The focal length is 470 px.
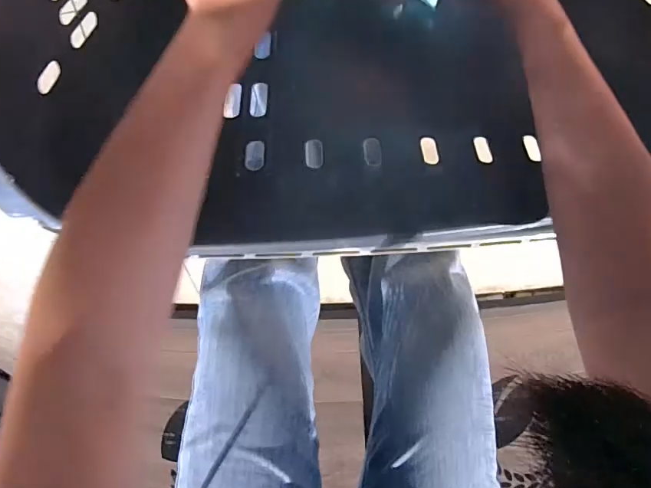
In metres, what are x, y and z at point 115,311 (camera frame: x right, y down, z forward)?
(-0.078, 0.026, 0.163)

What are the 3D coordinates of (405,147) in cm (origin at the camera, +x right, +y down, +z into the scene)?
(5.0, -6.0, 29.0)

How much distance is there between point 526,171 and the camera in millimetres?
284

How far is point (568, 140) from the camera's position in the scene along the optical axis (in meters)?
0.219

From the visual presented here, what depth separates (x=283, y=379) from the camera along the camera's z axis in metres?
0.381

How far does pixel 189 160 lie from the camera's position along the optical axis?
0.202 m

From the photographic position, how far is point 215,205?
272mm

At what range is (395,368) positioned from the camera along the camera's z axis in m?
0.419

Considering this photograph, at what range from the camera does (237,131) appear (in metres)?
0.294

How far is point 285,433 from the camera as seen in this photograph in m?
0.374

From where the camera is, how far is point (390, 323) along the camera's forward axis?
444 mm

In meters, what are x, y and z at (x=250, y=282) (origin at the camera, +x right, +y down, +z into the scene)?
(-0.064, 0.034, 0.398)
